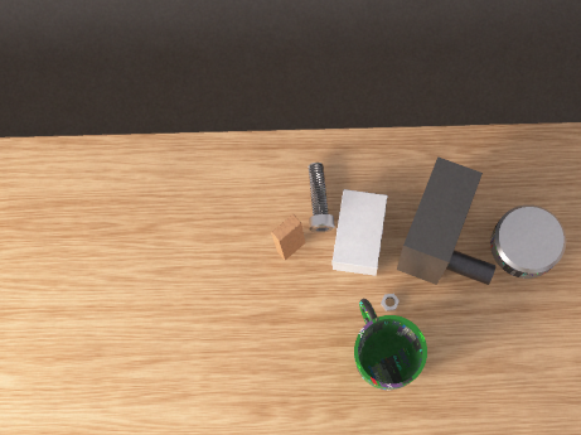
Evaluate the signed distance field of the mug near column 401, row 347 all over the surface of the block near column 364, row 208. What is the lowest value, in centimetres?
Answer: 4
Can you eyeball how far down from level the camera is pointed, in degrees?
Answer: 71
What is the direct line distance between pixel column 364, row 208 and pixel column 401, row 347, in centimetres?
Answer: 17
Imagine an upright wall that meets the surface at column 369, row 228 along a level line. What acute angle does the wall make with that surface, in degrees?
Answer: 90
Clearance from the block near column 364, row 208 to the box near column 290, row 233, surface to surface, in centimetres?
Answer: 4
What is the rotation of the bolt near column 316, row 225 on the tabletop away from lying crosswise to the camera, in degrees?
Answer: 85
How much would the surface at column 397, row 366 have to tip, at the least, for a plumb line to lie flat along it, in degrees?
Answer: 90
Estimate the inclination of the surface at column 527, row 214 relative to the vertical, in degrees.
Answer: 90
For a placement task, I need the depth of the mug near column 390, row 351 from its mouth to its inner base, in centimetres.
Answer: 9
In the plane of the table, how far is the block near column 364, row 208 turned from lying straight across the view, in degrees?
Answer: 81
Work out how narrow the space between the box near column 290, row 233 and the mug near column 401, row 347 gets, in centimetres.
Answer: 11
